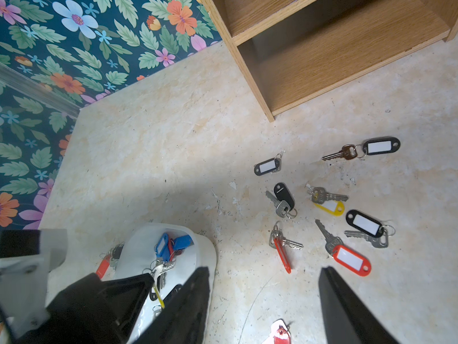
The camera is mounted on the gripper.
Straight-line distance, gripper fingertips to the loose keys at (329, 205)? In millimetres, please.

223

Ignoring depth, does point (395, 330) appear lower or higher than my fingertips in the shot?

lower

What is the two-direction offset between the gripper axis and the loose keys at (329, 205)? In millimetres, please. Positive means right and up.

105, -90

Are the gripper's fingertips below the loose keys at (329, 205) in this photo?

yes

